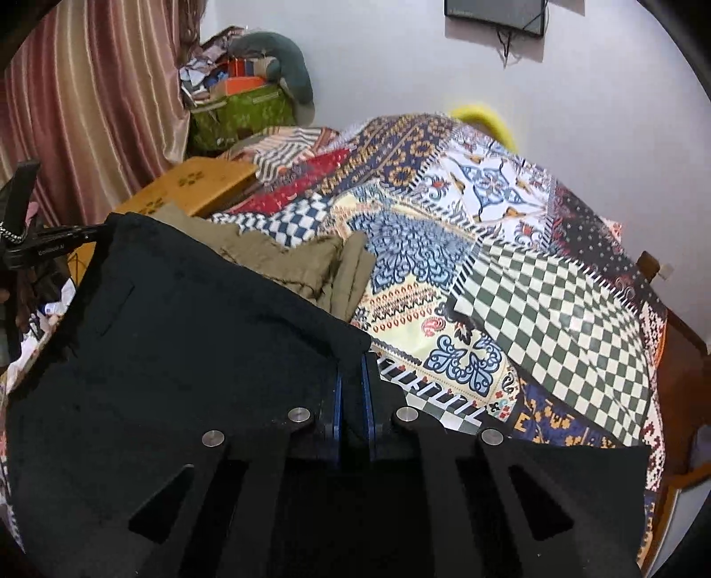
Query: Which is the more faraway one, the surface at (205, 145) or the surface at (201, 202)?
Result: The surface at (205, 145).
Query: Which is the more faraway one, the surface at (349, 133) or the surface at (563, 234)?
Result: The surface at (349, 133).
Query: Which is the more faraway one, the surface at (573, 351) or the surface at (534, 273)?
Result: The surface at (534, 273).
Query: Tell me how far into the scene the surface at (281, 192) sits, measured from the camera.
Result: About 0.397 meters.
Query: I want to know how far the surface at (205, 145) is from the surface at (201, 202).
Result: About 1.137 meters.
